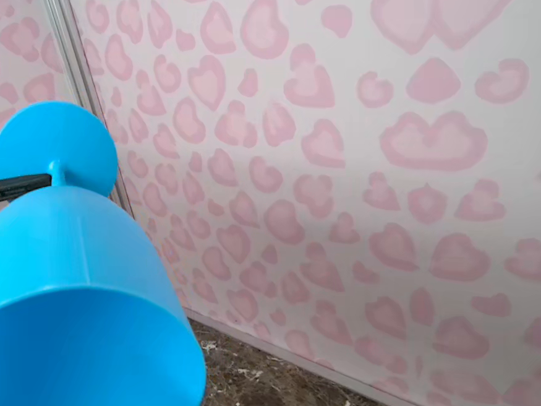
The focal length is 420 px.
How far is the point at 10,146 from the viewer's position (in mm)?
211

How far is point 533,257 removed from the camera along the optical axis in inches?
20.48

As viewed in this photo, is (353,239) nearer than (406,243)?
No

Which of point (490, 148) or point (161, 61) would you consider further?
point (161, 61)

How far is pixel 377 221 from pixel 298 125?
0.511 feet

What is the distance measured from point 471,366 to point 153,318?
0.59 m

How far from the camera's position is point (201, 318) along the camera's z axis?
87.4 centimetres

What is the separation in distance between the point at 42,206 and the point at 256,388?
64.6 cm

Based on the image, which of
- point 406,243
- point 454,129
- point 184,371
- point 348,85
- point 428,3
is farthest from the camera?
point 406,243

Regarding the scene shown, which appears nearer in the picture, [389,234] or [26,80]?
[389,234]

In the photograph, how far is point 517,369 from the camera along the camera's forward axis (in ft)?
1.90

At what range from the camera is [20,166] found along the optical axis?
216 millimetres

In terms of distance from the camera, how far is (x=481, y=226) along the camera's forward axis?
533 millimetres

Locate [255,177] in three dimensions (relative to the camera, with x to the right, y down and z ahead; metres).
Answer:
(-0.031, -0.035, 0.673)

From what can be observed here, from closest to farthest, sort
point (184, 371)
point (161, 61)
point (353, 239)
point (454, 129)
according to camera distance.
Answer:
point (184, 371)
point (454, 129)
point (353, 239)
point (161, 61)

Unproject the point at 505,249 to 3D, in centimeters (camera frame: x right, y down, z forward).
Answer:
(24.3, 5.0, 53.1)

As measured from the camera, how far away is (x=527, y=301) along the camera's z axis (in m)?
0.54

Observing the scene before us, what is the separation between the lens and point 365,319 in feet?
2.20

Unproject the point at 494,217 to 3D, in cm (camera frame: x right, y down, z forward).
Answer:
(22.9, 1.8, 52.4)

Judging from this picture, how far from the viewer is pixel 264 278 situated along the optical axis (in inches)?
29.50

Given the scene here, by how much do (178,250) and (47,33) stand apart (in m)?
0.47

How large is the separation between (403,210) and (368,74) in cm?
16.1

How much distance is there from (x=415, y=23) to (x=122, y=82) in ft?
1.59
